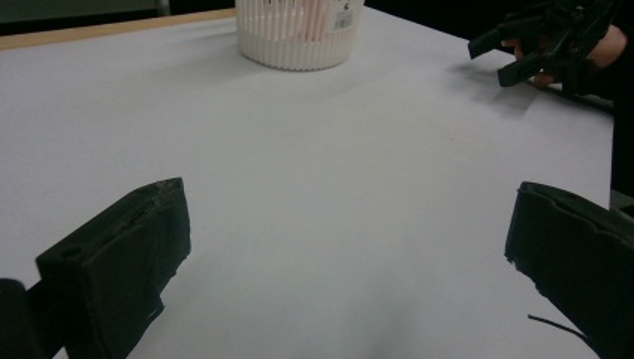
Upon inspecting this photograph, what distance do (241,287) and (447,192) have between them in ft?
0.538

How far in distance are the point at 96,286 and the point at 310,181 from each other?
0.573ft

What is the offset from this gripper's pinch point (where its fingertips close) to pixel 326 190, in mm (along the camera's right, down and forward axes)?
(-3, 0, 110)

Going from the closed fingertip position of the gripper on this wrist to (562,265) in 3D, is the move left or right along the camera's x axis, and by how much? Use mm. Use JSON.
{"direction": "right", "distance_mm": 46}

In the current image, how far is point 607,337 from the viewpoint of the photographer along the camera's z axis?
64mm

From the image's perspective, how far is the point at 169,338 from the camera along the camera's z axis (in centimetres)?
13.8

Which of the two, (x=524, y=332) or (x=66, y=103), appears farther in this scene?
(x=66, y=103)

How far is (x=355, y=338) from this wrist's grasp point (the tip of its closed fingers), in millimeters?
76

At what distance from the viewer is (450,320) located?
0.537 ft

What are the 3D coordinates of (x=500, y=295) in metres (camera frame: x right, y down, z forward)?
(0.102, 0.064, 0.179)

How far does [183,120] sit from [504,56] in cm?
52.0

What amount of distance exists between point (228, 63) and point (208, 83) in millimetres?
53

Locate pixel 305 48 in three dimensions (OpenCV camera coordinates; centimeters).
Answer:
(-1.2, -14.0, 34.7)

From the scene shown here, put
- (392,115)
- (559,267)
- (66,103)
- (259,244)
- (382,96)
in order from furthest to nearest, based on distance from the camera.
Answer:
(382,96)
(392,115)
(66,103)
(259,244)
(559,267)

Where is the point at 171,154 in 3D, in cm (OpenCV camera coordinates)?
(-10.3, -1.8, 22.9)

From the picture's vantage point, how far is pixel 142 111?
0.264 metres

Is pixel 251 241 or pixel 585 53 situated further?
pixel 585 53

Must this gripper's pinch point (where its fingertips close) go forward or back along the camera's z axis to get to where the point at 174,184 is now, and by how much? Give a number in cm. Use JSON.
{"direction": "back", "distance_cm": 3.1}

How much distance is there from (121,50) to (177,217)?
34.9cm

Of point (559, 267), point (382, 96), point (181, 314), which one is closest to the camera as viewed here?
point (559, 267)

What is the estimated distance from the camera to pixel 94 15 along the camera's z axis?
152.1 cm

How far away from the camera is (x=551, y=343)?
163 millimetres

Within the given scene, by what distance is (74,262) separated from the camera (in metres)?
0.055

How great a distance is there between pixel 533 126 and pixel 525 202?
332 mm

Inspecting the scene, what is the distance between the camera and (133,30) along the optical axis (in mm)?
393

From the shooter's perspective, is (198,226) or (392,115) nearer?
(198,226)

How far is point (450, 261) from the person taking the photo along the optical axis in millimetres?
193
